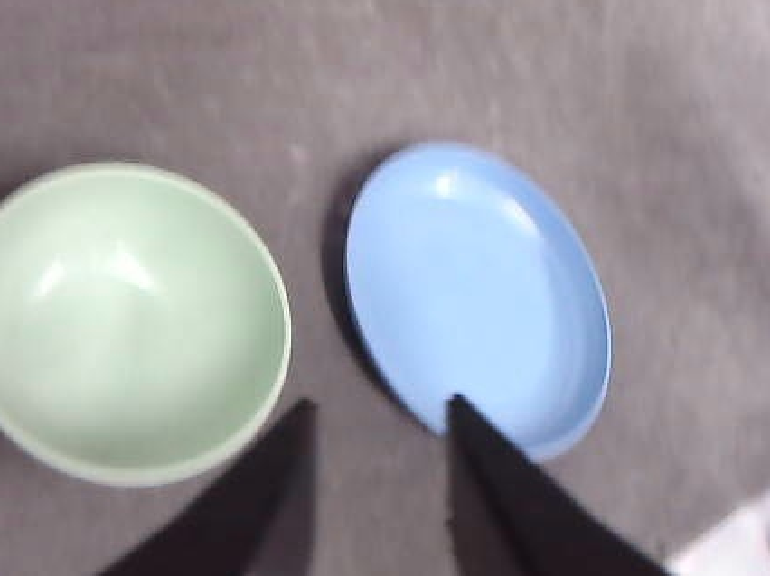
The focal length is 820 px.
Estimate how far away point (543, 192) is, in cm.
60.0
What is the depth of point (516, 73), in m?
0.640
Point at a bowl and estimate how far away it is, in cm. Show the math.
Position in the image: (122, 322)
Edge pixels: (122, 163), (122, 486)
Size in pixels = 486 - 163 = 323 px
Physical size ~ 13.7 cm
Depth = focal length * physical size / size in pixels = 820 * 13.7 / 323 = 34.8 cm
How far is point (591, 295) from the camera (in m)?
0.548
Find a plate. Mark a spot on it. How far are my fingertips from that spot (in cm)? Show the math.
Where the fingertips would meet: at (390, 422), depth ~ 12.3 cm
Plate: at (476, 297), depth ~ 51.3 cm
Ahead = object depth - fingertip depth = 51.3 - 12.3 = 39.0 cm
Right of the fingertips ~ 5.7 cm
Down from the fingertips ~ 1.6 cm
Distance = sqrt(ahead**2 + right**2 + down**2) = sqrt(39.0**2 + 5.7**2 + 1.6**2) = 39.4 cm
